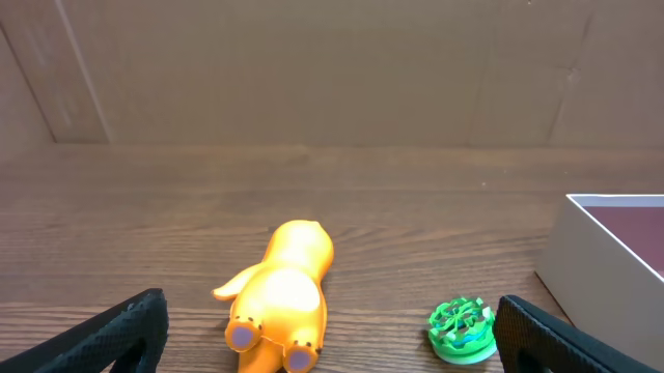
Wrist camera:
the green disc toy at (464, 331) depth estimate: 23.9cm
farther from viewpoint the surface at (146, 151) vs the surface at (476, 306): the surface at (146, 151)
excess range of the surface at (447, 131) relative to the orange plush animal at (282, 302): 37.9cm
